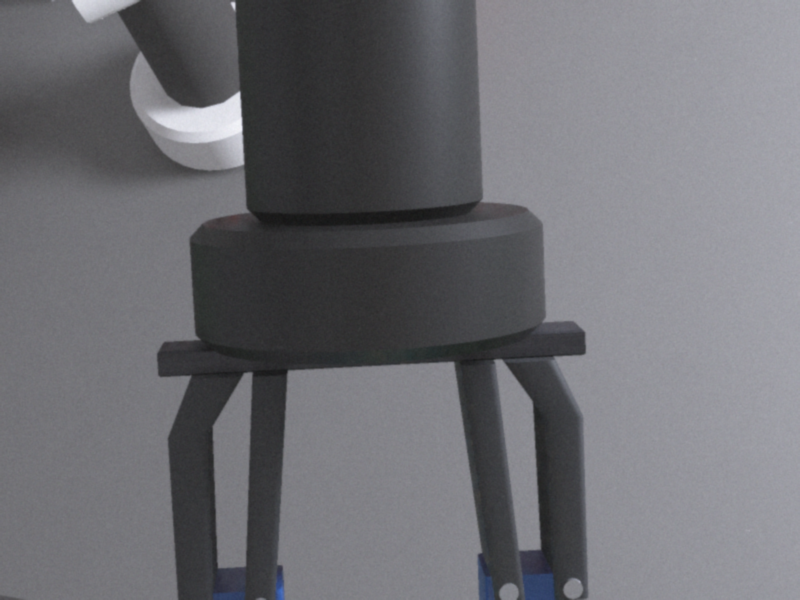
> What's the distance from my viewpoint to the point at (638, 352)? Reply in plain English.
Depth: 29.9 inches.
> Distance of the point at (594, 64) from the lens? Reply in plain English.
Close to 33.0 inches.
> Judge whether the point at (192, 343) lies more than 20 inches away from the camera. Reply YES or NO.
NO
> Which is farther away in this picture, the point at (413, 10) or the point at (533, 509)? Reply in plain English.
The point at (533, 509) is deeper.
> At what distance from the camera does the point at (182, 136) appear? Reply in plain English.
32.7 inches or so.
> Measure the straight-line distance from the point at (594, 64) to the point at (638, 352). Reply in plain English.
Just about 6.5 inches.
